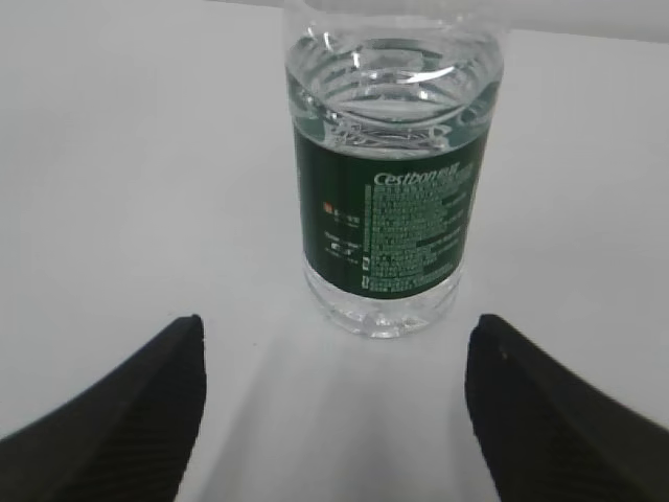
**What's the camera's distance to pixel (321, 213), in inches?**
approx. 6.1 in

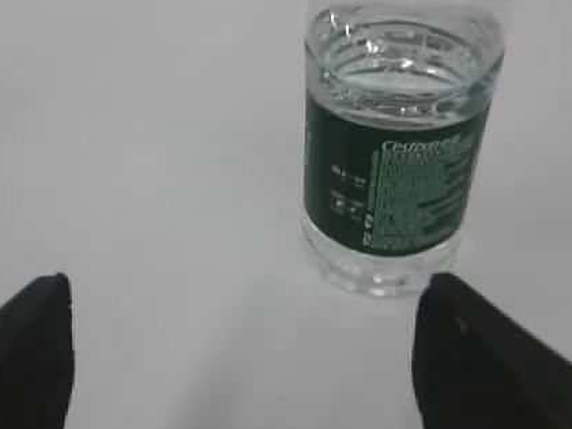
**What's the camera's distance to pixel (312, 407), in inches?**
approx. 8.7 in

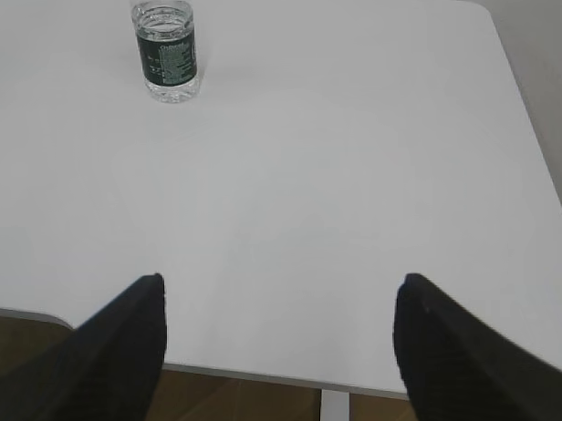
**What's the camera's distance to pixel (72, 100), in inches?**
approx. 19.2 in

